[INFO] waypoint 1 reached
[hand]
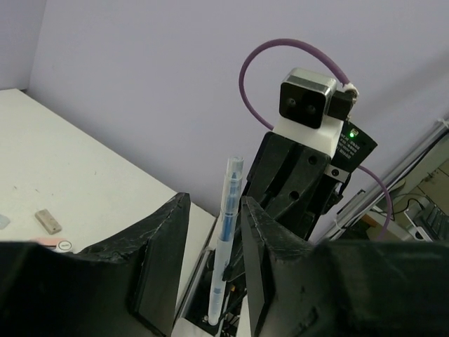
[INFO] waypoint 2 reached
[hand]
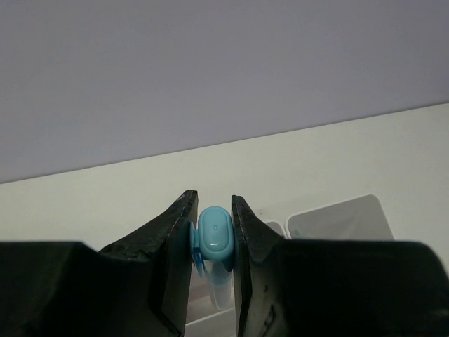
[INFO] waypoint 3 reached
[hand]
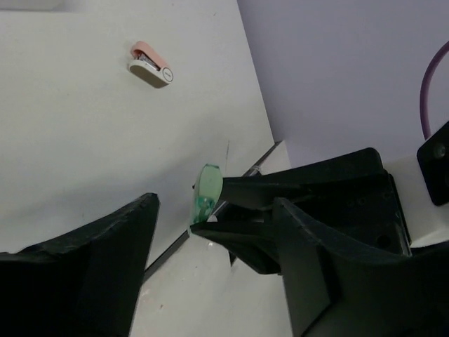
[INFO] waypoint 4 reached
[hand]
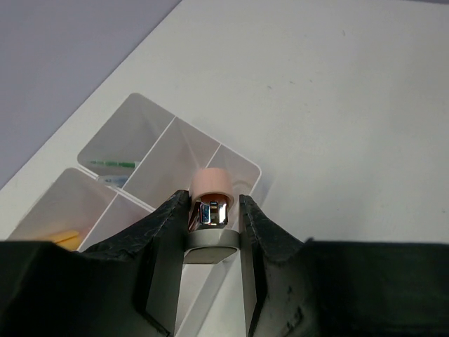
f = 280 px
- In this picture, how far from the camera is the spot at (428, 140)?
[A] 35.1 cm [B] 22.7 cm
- A
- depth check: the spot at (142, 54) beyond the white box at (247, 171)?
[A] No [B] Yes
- B
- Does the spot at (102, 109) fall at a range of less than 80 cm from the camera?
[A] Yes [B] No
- A
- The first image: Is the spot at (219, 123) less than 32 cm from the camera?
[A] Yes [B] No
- B
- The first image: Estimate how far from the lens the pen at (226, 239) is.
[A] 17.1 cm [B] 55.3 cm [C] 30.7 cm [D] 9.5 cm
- A
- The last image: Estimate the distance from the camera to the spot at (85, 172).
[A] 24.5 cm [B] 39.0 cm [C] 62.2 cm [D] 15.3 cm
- A
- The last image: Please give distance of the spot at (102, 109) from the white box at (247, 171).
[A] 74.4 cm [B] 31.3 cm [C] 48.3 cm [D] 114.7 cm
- B
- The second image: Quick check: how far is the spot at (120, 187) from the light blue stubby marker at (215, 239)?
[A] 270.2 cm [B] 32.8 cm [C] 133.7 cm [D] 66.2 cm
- B
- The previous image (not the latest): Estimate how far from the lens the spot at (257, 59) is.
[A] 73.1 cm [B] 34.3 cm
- A
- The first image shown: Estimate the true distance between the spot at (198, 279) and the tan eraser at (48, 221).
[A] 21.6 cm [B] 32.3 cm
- B
